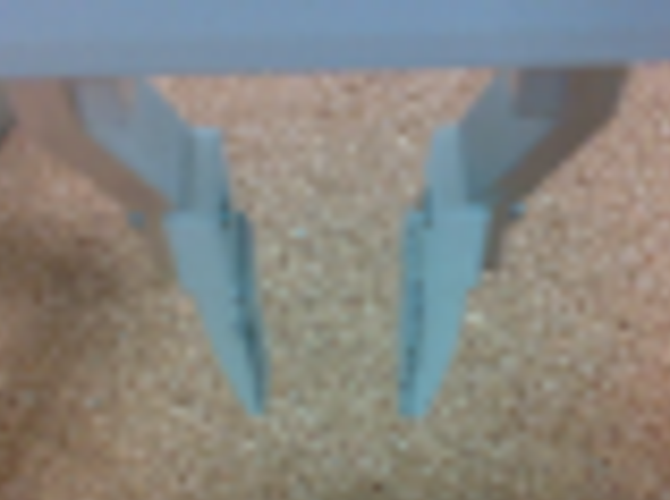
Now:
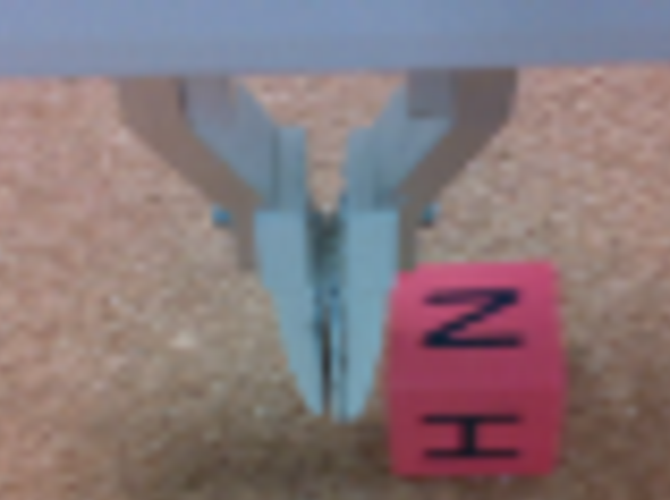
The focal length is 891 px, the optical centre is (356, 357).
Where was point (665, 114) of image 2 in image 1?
out of view
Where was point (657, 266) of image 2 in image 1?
out of view
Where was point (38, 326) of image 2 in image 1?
[347, 299]
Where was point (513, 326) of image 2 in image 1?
out of view
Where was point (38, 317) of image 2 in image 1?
[346, 292]
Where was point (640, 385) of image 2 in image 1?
out of view
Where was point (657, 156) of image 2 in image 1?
out of view
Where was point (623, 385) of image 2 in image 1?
out of view
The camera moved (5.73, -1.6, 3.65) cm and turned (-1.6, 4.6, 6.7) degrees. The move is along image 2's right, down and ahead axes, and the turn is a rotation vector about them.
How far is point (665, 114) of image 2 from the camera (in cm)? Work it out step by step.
Match in image 1: out of view, so can't triangulate
Estimated depth ~ 27.2 cm
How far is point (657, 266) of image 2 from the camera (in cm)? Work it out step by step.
Match in image 1: out of view, so can't triangulate
Estimated depth ~ 23.4 cm
